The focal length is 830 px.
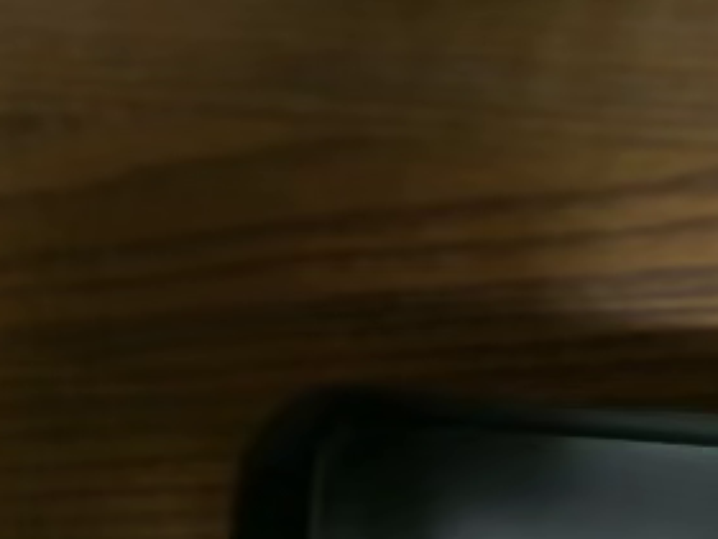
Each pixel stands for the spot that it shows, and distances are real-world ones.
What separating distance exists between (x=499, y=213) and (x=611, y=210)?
29 mm

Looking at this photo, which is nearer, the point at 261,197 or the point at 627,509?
the point at 627,509

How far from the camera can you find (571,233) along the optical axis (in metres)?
0.209

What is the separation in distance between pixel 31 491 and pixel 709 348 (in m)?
0.174

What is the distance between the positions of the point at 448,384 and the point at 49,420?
10.0 centimetres

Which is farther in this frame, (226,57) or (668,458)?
(226,57)

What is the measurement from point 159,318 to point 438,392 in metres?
0.073

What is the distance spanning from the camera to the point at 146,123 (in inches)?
8.76

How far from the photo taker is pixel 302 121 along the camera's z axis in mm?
219

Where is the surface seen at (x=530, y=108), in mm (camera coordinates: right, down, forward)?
(45, -41, 215)

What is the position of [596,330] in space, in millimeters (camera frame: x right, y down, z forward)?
(61, 16, 205)

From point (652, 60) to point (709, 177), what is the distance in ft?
0.112

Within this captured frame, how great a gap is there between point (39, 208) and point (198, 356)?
56mm

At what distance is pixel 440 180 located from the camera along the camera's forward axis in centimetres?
21.4

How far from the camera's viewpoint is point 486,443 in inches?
7.88

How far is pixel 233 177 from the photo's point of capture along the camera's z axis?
0.717ft

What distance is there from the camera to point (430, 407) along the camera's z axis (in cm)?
18.7

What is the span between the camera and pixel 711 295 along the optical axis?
20.4 cm

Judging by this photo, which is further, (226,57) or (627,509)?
(226,57)

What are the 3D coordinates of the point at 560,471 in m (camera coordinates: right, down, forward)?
(0.050, 0.050, 0.198)

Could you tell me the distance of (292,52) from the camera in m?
0.223
